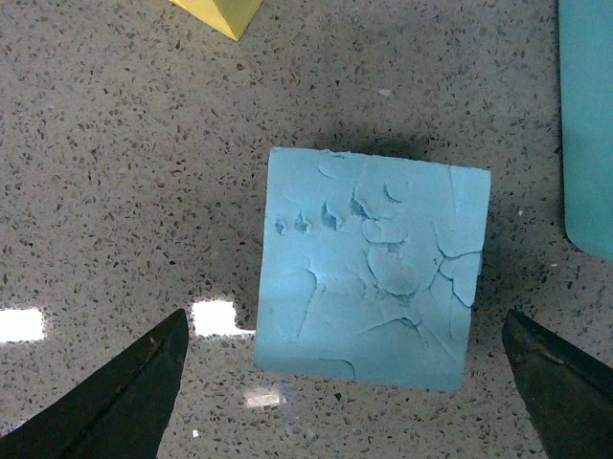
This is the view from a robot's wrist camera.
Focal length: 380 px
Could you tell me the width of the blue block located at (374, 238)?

5.5 cm

